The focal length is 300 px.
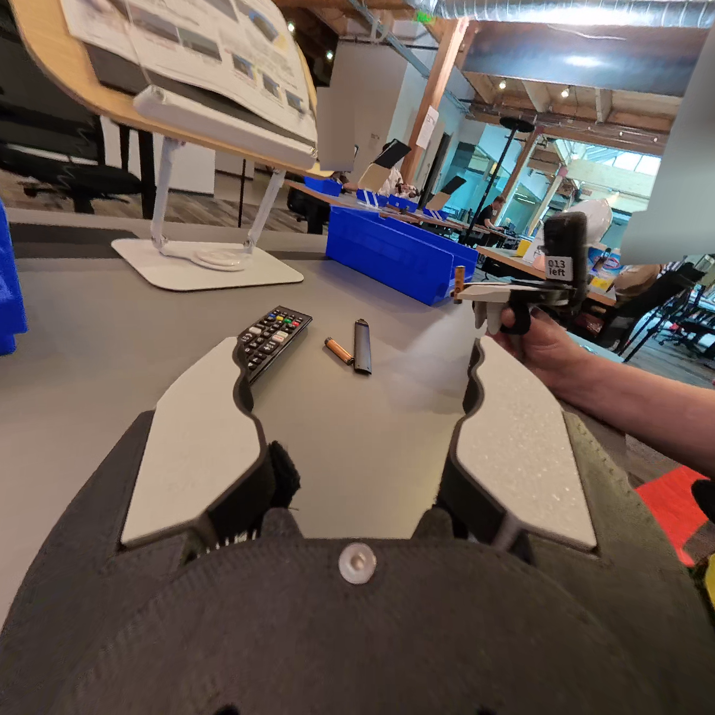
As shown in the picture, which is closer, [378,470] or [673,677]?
[673,677]

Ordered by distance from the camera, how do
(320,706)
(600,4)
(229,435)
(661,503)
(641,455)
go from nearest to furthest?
(320,706), (229,435), (661,503), (641,455), (600,4)

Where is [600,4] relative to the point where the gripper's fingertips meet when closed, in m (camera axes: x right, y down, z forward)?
(2.083, -3.024, 2.434)

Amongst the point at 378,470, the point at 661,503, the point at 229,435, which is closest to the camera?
the point at 229,435

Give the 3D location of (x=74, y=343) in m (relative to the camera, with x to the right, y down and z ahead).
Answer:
(-0.225, -0.011, 0.238)

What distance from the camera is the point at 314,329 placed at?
372 mm

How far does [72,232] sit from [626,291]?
2.716m

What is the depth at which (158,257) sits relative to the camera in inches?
15.89

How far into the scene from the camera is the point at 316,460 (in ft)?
0.692

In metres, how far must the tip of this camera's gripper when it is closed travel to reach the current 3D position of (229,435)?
0.080

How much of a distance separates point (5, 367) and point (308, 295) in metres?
0.316

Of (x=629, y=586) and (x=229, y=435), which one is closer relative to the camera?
(x=629, y=586)

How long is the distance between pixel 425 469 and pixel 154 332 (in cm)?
26.8

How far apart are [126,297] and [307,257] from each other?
1.205ft

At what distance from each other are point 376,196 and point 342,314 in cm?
306.1

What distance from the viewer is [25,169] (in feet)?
4.510

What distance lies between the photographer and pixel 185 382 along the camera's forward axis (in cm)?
9.4

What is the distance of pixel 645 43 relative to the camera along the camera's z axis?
9.371 feet

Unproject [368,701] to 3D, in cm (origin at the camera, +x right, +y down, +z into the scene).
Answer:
(0.1, 4.2, 3.7)

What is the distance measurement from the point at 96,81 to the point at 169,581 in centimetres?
39.4

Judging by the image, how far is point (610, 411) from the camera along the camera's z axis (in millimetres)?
359

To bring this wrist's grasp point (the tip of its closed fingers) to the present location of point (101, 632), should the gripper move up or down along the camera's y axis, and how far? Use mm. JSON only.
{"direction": "down", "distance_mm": 51}

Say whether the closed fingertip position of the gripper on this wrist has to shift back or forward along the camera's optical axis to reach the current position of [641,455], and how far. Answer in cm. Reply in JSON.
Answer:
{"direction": "forward", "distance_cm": 165.5}

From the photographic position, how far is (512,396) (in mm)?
89

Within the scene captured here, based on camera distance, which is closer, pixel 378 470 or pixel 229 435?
pixel 229 435

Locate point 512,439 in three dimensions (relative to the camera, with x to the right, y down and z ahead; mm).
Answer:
(39, 21, 75)

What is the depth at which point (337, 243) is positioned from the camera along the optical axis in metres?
0.635
